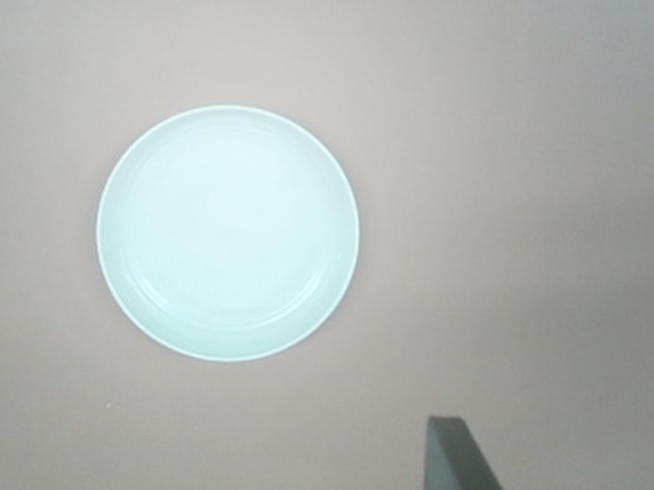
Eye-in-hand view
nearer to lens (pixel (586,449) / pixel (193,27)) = pixel (193,27)
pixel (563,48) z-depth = 0.565 meters
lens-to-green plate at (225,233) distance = 0.574 meters
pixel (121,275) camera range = 0.564 meters
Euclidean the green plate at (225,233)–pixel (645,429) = 0.380 meters
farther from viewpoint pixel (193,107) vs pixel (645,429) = pixel (645,429)
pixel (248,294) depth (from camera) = 0.587 meters
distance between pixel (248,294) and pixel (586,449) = 0.307 meters
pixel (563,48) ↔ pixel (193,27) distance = 0.282 meters
